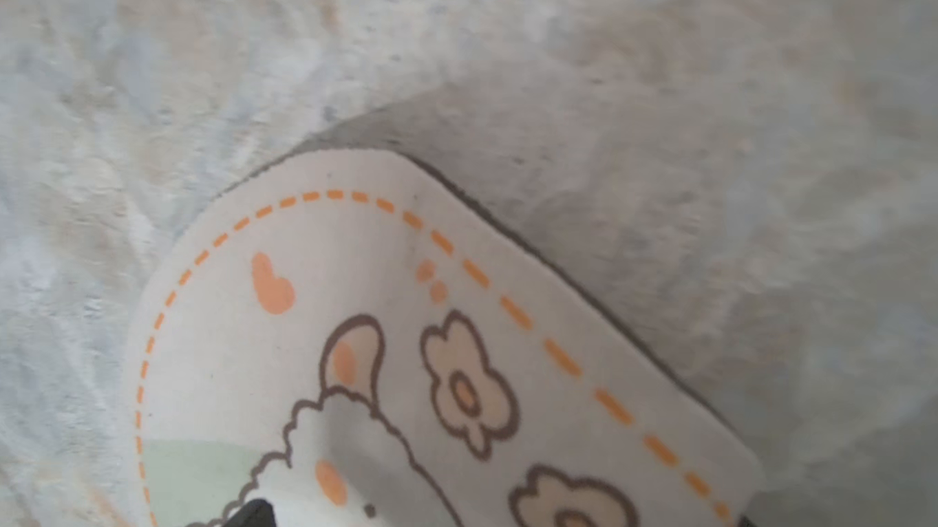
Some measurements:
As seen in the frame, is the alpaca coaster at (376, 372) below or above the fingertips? above
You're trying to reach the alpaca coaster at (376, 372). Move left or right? left
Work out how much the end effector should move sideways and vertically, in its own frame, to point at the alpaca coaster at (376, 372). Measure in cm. left by 2.3; up by 2.4
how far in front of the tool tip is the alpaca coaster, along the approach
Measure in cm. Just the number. 1.1
